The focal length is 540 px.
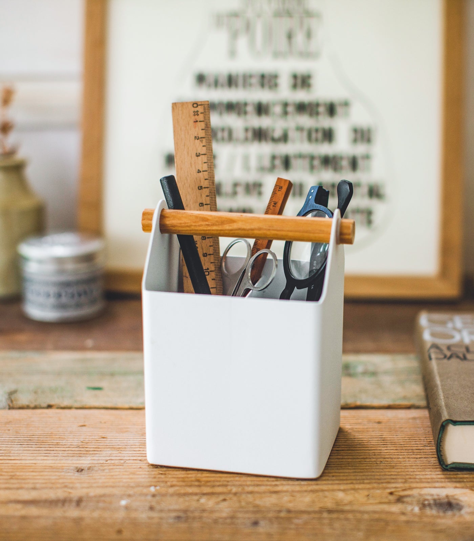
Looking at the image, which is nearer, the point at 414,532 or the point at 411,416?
the point at 414,532

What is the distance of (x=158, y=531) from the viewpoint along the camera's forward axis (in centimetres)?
34

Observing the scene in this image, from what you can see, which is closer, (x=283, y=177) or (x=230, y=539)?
(x=230, y=539)

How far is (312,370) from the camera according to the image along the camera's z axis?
0.36 m

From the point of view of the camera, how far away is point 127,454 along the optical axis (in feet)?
1.39

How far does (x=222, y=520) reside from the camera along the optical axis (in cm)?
35

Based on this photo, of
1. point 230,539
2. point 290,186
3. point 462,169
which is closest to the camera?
point 230,539

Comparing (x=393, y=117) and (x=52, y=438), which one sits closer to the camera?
(x=52, y=438)

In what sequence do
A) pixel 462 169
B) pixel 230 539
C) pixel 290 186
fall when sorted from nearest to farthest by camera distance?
1. pixel 230 539
2. pixel 290 186
3. pixel 462 169

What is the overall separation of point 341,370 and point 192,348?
0.15 m

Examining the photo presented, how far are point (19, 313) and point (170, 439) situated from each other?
18.2 inches

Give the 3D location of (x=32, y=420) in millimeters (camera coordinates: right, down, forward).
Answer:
(-179, 132, 476)

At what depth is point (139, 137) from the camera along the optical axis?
2.70 feet

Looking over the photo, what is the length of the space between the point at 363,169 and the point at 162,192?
12.0 inches

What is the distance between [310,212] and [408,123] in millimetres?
462

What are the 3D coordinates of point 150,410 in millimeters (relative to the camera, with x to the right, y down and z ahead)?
(-63, 101, 391)

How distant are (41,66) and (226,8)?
1.08 feet

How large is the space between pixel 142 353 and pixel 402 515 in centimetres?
35

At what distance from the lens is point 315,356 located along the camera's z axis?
362 mm

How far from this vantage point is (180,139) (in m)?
0.42

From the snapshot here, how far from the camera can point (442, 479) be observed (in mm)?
391

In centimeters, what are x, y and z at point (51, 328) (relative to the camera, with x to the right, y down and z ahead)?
(-24, 8, 71)

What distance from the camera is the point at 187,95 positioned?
32.2 inches
